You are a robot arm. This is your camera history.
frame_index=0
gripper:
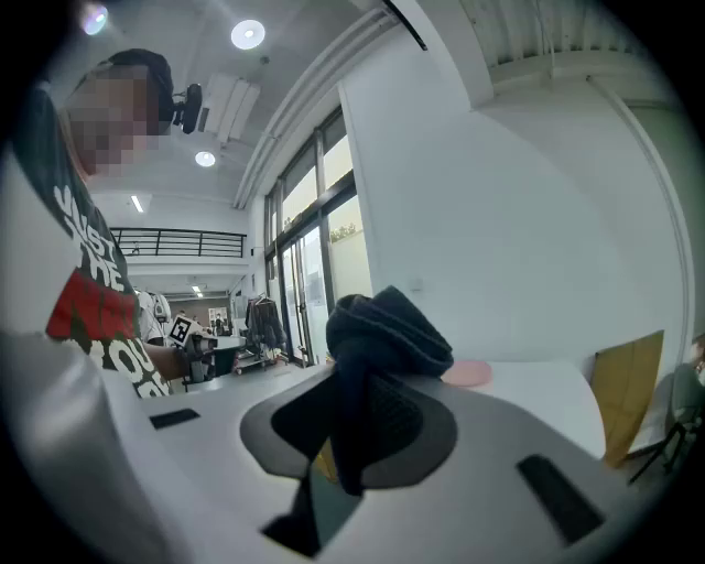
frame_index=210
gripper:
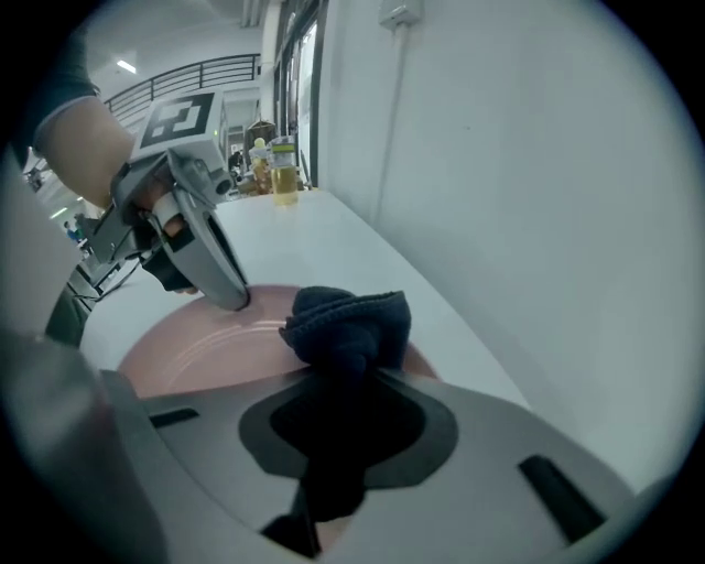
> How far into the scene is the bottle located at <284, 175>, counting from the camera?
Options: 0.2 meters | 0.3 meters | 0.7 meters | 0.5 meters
0.3 meters
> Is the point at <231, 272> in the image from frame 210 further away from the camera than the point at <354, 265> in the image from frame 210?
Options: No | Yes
No
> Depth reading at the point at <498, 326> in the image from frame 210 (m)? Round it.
0.2 meters
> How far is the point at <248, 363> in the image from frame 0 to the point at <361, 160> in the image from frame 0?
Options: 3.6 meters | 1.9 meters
3.6 meters
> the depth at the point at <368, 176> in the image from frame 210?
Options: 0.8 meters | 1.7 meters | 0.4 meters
0.4 meters
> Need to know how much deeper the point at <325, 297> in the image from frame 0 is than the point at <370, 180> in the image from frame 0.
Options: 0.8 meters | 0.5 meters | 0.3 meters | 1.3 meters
0.8 meters
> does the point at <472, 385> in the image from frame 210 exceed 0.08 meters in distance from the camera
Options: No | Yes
Yes
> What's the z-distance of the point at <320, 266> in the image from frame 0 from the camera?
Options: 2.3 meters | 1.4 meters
2.3 meters
